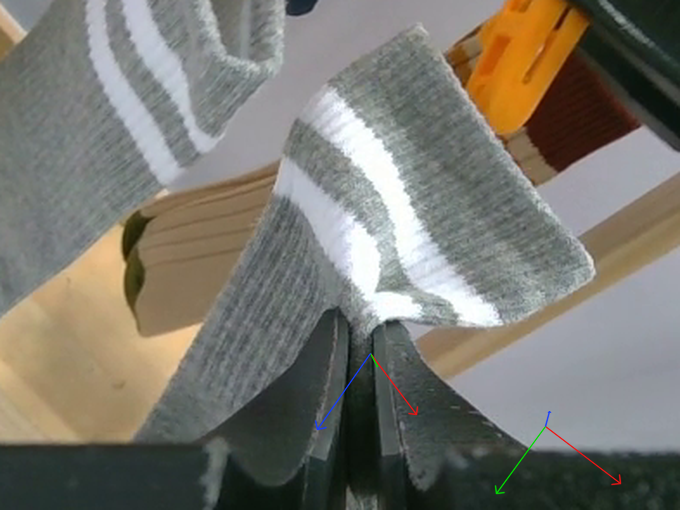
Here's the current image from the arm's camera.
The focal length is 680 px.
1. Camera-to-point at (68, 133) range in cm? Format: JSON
{"result_cm": 16.1}
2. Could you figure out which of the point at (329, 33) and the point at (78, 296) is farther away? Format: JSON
{"result": "point at (329, 33)"}
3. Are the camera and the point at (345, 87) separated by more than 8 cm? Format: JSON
{"result": true}
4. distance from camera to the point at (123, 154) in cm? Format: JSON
{"result_cm": 14.8}
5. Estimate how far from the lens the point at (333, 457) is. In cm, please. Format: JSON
{"result_cm": 8.1}
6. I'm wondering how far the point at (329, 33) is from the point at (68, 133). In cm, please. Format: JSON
{"result_cm": 48.8}
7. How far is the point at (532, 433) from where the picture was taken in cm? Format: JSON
{"result_cm": 75.9}
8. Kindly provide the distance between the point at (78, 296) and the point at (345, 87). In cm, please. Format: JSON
{"result_cm": 41.5}
